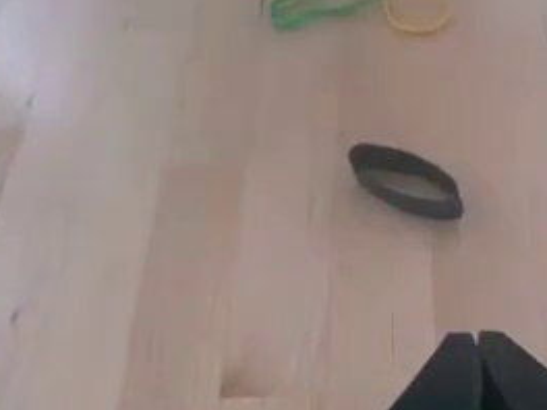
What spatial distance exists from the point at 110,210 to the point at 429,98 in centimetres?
17.6

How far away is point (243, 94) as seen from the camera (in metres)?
0.392

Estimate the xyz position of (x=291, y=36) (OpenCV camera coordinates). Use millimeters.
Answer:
(12, -98, 408)

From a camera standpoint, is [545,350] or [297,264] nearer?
[545,350]

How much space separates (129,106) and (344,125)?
131 millimetres

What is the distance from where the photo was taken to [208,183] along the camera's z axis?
1.190ft

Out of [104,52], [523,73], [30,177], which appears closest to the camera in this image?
[523,73]

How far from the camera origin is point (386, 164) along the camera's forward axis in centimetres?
31.5

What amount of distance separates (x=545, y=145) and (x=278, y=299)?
0.148 meters

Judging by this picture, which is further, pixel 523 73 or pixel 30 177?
pixel 30 177

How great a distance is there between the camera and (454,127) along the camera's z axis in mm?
335

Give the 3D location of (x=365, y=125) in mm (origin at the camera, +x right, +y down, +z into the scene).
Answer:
(49, -41, 353)

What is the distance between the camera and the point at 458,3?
1.261 feet

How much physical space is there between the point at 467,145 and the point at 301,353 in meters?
0.130

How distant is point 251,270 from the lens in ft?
1.064

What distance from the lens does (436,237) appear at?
0.303m

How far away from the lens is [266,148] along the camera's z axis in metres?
0.365

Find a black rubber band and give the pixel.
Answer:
[405,179]
